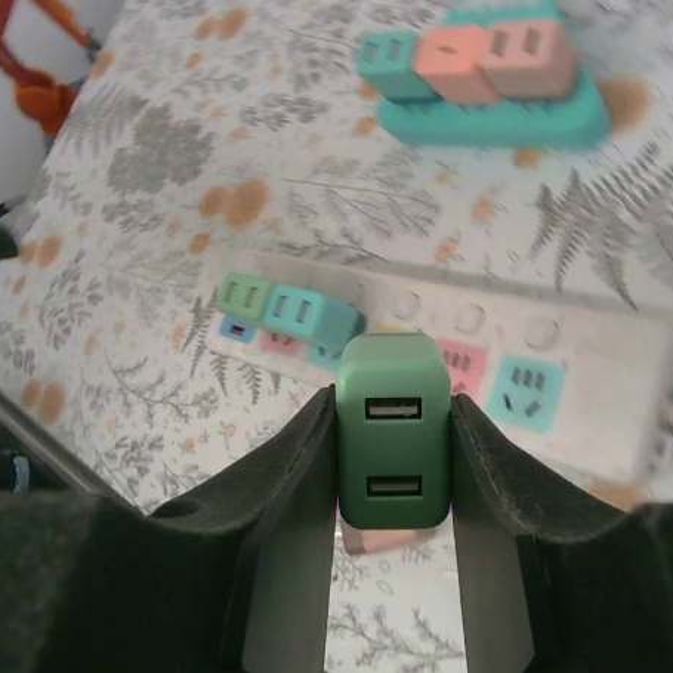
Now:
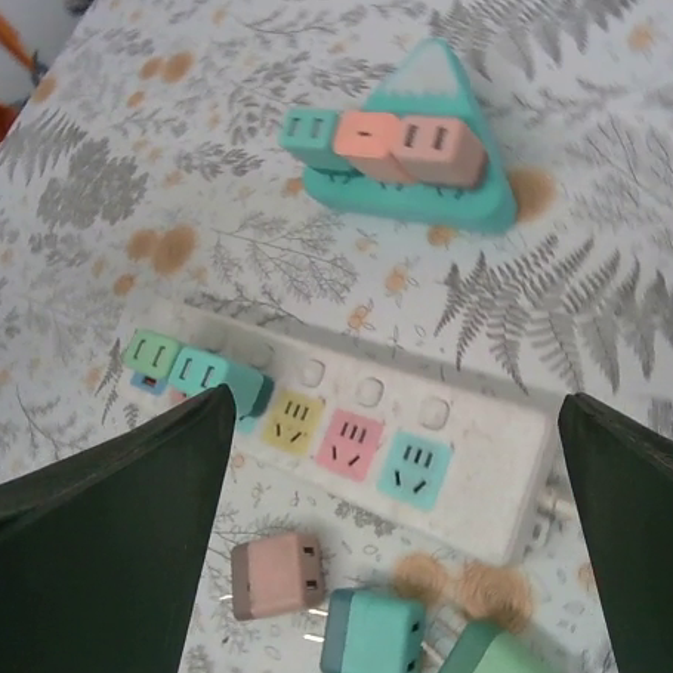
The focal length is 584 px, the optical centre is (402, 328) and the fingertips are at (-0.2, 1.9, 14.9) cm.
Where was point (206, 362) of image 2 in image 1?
[301, 297]
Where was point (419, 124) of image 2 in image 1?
[507, 30]
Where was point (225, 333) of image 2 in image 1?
[310, 276]
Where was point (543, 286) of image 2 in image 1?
[646, 197]
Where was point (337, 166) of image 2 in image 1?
[417, 91]
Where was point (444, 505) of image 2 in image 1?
[561, 425]
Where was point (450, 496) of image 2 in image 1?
[566, 416]
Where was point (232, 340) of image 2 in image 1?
[318, 282]
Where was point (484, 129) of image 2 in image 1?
[570, 37]
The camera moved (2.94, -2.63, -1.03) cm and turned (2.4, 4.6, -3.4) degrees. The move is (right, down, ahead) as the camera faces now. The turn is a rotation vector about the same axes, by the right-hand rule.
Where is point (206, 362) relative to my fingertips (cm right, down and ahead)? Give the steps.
In image 1: (301, 297)
Lens distortion: small
With the camera's turn undone = (301, 297) rotated by (-2.4, -4.6, 3.4) degrees = (253, 314)
Disparity in y = 314 - 362 = -48 px
Pixels from centre = 314 - 328 = -14 px
Depth = (focal length * move down - pixels from centre * move ahead) / disparity = (584 * (-2.63) - (-14) * (-1.03)) / (-48) = (-1535.92 - 14.42) / (-48) = -1550.34 / (-48) = 32.3 cm
Right of the camera = (x - centre x) * depth / focal length = (206 - 402) * 32.3 / 584 = -10.8 cm
Down from the camera = (y - centre y) * depth / focal length = (362 - 328) * 32.3 / 584 = 1.9 cm
Offset = (right, down, depth) - fingertips = (-10.8, 1.9, 32.3) - (-0.2, 1.9, 14.9) = (-10.6, 0.0, 17.4) cm
Is that point where the fingertips would close? no
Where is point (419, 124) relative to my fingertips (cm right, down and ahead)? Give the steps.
In image 1: (507, 30)
Lens distortion: small
With the camera's turn undone = (507, 30) rotated by (-2.4, -4.6, 3.4) degrees = (474, 69)
Disparity in x = 474 - 419 = 55 px
Pixels from centre = 474 - 402 = 72 px
Depth = (focal length * move right - pixels from centre * move ahead) / disparity = (584 * 2.94 - 72 * (-1.03)) / 55 = (1716.96 - (-74.16)) / 55 = 1791.12 / 55 = 32.6 cm
Right of the camera = (x - centre x) * depth / focal length = (419 - 402) * 32.6 / 584 = 0.9 cm
Down from the camera = (y - centre y) * depth / focal length = (124 - 328) * 32.6 / 584 = -11.4 cm
Offset = (right, down, depth) - fingertips = (0.9, -11.4, 32.6) - (-0.2, 1.9, 14.9) = (1.1, -13.3, 17.7) cm
Is that point where the fingertips would close? no
